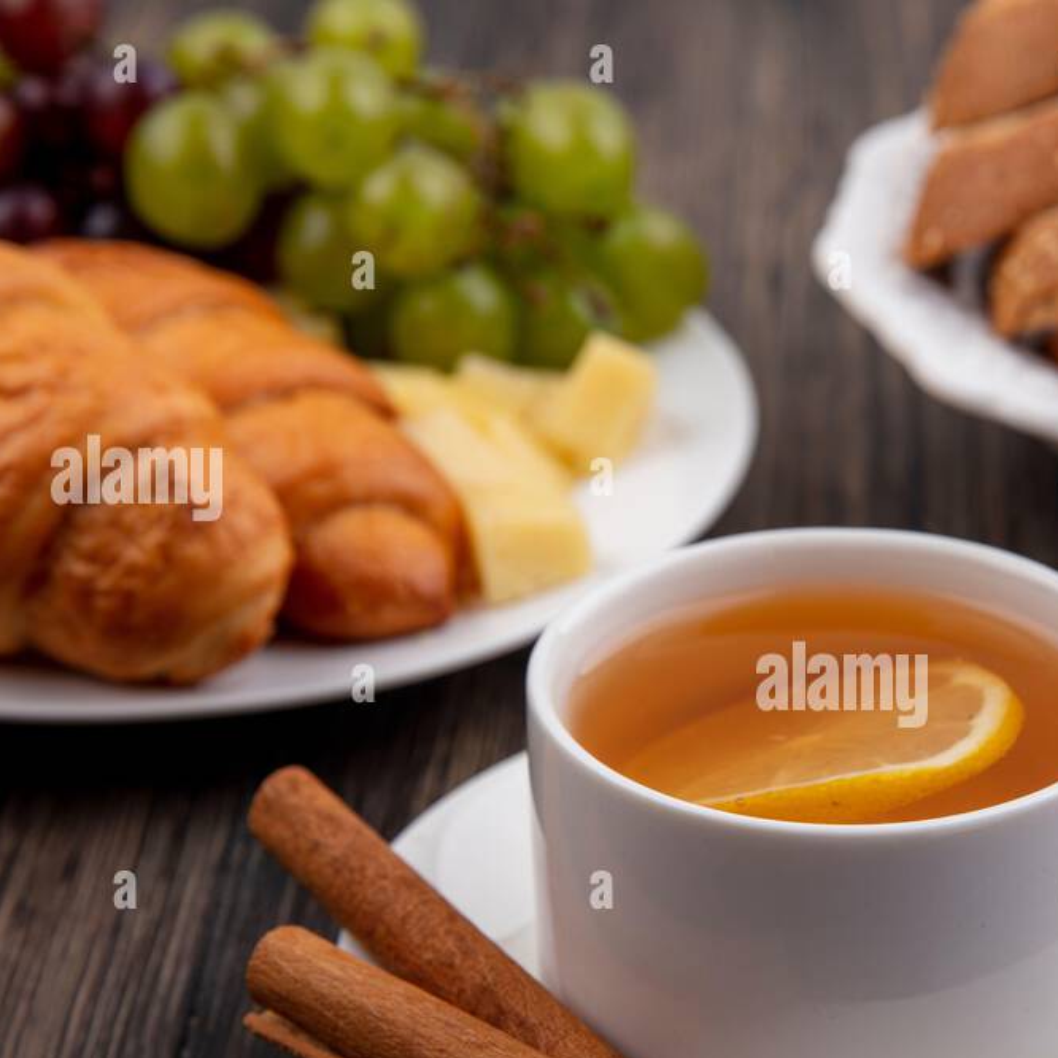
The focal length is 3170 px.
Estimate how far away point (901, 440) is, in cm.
69.0
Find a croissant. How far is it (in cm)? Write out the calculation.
Pixel: (299, 440)
Edge pixels: (121, 242), (444, 618)
Size in pixels = √((444 − 121)² + (618 − 242)²) = 496 px
True size ≈ 9.4 cm
Distance from the camera = focal length × true size ÷ size in pixels = 3170 × 9.4 ÷ 496 = 60.1 cm
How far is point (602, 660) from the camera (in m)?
0.468
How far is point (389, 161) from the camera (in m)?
0.672
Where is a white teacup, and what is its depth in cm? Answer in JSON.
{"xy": [885, 906], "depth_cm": 42.8}
